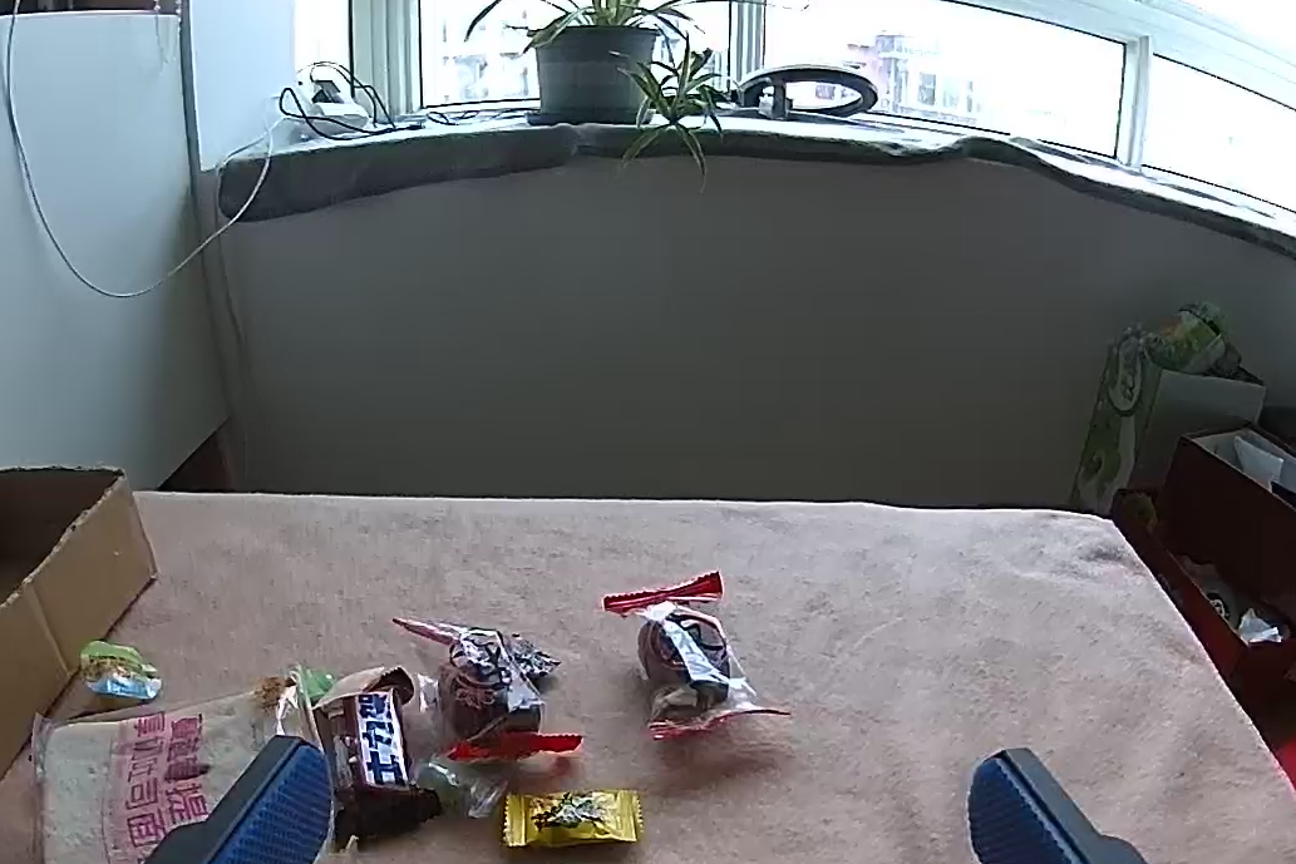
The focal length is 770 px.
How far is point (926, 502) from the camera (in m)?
0.923
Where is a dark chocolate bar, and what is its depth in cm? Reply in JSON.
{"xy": [378, 754], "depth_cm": 26.0}
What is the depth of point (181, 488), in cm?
85.4
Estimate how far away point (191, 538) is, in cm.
40.4
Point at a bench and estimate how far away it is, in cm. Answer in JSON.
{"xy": [891, 615], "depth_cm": 35.7}
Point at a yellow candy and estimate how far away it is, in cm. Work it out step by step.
Location: (571, 818)
Endpoints: (502, 822), (642, 816)
Apparent size = √((642 - 502)² + (822 - 816)²) = 140 px
Real size ≈ 4.8 cm
Depth = focal length · real size / apparent size = 770 · 4.8 / 140 = 26.4 cm
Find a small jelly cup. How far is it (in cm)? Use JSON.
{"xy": [119, 672], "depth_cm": 28.5}
